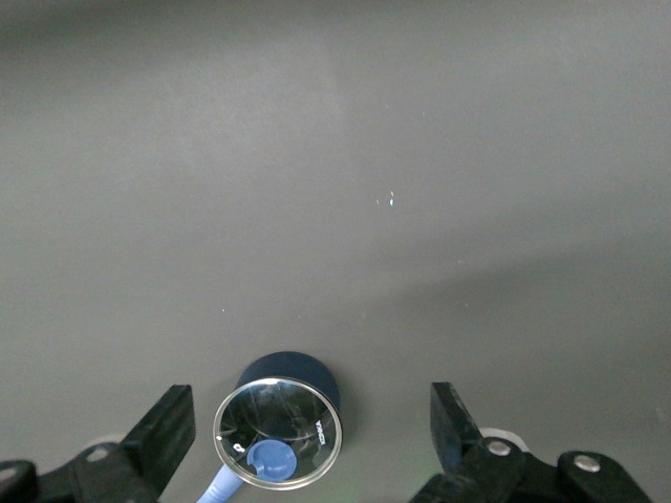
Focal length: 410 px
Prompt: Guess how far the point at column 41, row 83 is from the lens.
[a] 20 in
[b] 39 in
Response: a

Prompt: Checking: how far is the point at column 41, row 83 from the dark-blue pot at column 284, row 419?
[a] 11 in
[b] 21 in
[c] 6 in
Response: b

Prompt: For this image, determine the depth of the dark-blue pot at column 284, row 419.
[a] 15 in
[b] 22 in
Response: b

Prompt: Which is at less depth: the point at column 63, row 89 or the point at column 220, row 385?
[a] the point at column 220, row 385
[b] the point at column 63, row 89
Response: b

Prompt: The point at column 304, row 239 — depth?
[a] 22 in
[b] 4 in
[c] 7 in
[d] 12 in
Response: a

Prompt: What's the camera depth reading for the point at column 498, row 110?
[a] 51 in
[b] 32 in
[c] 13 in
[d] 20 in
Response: d

